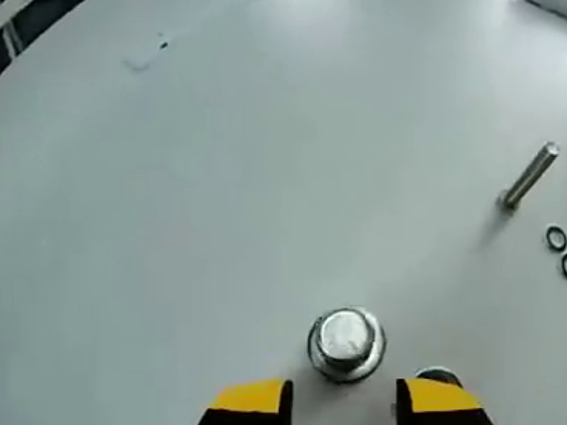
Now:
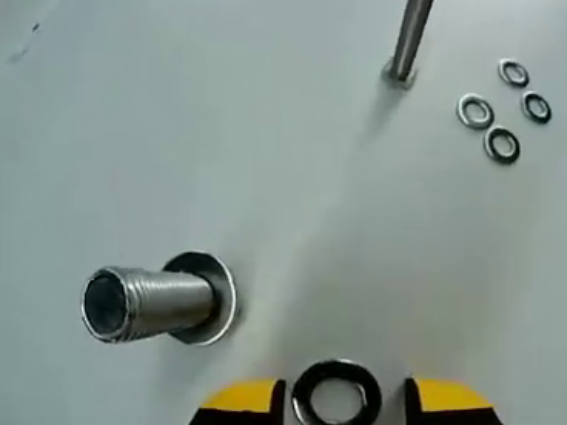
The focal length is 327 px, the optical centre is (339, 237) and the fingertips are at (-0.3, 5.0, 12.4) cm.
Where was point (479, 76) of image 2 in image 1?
[560, 209]
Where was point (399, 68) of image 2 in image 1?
[510, 199]
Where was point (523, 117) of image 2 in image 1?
out of view
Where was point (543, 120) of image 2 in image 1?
out of view
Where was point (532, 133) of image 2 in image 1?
out of view
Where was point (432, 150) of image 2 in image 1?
[521, 264]
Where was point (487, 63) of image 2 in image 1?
out of view
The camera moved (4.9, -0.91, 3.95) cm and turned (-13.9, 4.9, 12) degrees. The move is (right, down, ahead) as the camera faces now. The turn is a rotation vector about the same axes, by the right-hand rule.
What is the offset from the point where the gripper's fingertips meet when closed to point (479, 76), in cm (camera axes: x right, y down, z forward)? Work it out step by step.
In image 1: (560, 209)
Lens distortion: too large to triangulate
Depth by eye ≈ 14.3 cm
Right of the camera ≈ 7.2 cm
Down from the camera ≈ -8.3 cm
From the fingertips = (right, down, depth) - fingertips = (7.2, -8.3, 14.3) - (-0.3, 5.0, 12.4) = (7.5, -13.3, 1.9) cm
Between the fingers? no
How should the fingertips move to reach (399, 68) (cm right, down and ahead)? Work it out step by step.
In image 1: (510, 199)
Lens distortion: too large to triangulate
Depth by eye ≈ 13.1 cm
Right of the camera ≈ 2.7 cm
Down from the camera ≈ -7.6 cm
From the fingertips = (right, down, depth) - fingertips = (2.7, -7.6, 13.1) - (-0.3, 5.0, 12.4) = (3.0, -12.6, 0.7) cm
Between the fingers? no
